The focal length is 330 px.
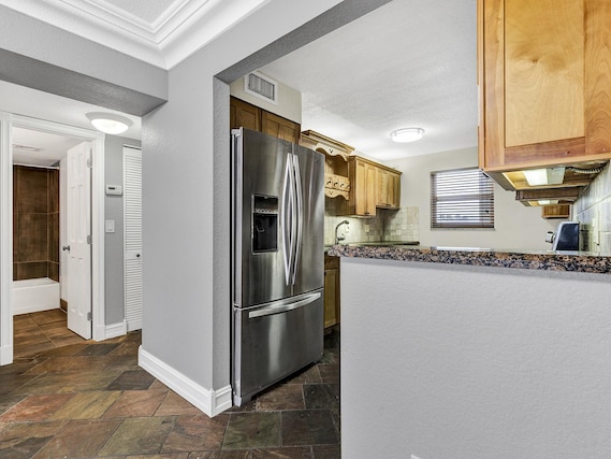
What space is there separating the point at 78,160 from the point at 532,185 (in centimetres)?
432

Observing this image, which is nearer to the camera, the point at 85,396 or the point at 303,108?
the point at 85,396

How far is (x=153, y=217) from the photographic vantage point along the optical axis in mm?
2669

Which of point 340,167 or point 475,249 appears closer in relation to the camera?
point 475,249

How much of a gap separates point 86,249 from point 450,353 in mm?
3799

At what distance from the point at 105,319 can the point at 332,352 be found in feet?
8.08

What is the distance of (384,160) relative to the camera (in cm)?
588

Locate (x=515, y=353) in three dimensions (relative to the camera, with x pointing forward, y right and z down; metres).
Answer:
(1.02, 0.64, 0.38)

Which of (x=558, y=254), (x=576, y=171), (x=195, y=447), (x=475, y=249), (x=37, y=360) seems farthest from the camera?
(x=37, y=360)

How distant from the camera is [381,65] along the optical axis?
2566mm

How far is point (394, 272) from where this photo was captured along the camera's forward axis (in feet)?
4.20

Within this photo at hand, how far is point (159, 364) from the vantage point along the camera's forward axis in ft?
8.52

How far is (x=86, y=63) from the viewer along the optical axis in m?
2.04

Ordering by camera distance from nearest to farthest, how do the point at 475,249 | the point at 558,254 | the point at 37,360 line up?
the point at 558,254, the point at 475,249, the point at 37,360

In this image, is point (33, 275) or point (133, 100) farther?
point (33, 275)

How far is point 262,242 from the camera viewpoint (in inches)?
94.5

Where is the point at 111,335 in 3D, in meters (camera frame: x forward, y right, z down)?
(3.59, -2.13, 1.16)

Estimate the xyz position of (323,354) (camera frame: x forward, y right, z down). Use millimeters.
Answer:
(3223, 177, 1214)

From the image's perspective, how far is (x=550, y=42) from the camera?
1121 millimetres

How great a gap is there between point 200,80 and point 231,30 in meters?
0.39

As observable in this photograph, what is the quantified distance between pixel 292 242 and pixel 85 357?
2288 millimetres

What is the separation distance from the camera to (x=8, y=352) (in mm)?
2904

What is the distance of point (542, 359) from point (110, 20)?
271 cm
